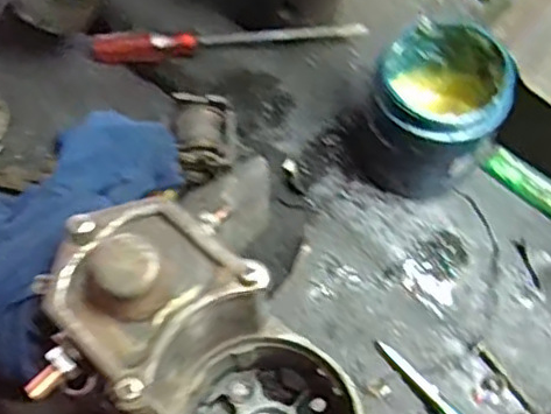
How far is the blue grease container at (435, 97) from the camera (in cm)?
52.3
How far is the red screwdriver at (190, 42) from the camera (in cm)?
60.7
